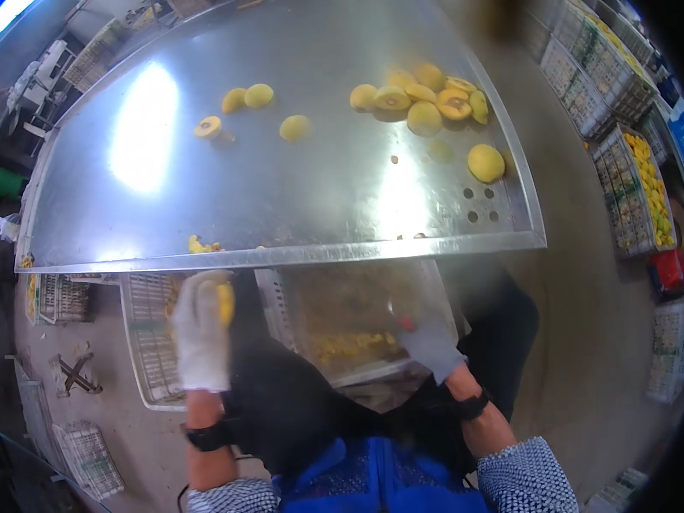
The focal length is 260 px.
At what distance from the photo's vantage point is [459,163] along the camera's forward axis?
39.8 cm

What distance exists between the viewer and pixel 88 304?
92.8 centimetres

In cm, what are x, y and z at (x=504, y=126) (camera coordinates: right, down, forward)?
(28.8, -21.9, 34.7)

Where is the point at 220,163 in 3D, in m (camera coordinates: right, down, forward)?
(-0.242, -0.189, 0.462)

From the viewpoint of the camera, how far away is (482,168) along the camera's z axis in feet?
1.192

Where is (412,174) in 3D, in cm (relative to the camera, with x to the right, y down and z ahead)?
(11.8, -13.4, 40.6)

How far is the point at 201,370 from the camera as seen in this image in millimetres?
251

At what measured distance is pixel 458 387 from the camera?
31.2 cm

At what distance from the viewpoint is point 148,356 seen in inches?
23.86

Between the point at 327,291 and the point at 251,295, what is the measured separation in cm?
25.6

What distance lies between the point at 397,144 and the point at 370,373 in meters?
0.425

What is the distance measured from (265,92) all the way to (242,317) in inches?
18.79

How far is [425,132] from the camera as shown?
0.410m

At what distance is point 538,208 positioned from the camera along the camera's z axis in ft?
1.041

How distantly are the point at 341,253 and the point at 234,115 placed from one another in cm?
41.9

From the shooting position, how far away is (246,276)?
52.5cm
